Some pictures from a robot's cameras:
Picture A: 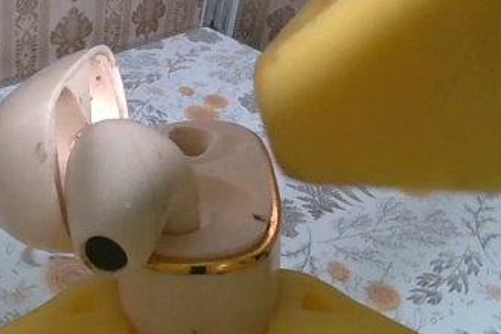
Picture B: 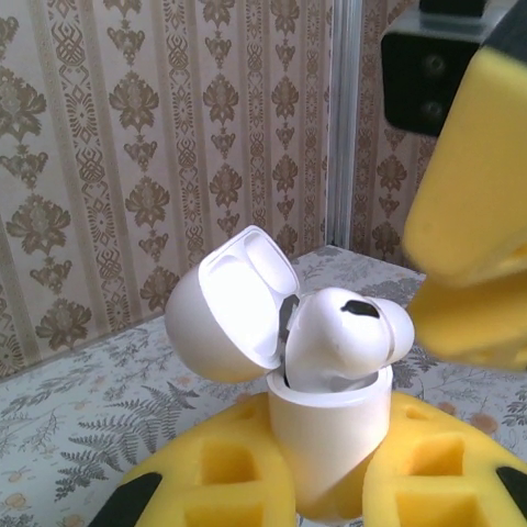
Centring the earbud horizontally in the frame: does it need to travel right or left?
Left
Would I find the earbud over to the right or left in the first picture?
Left
